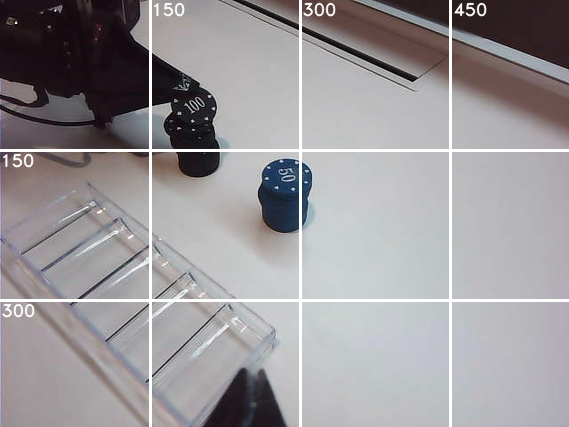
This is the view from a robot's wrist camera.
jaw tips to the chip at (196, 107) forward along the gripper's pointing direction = 29.0 centimetres
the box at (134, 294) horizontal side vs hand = left
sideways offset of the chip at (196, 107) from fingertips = 7.9 centimetres left
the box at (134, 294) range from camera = 30.0 centimetres
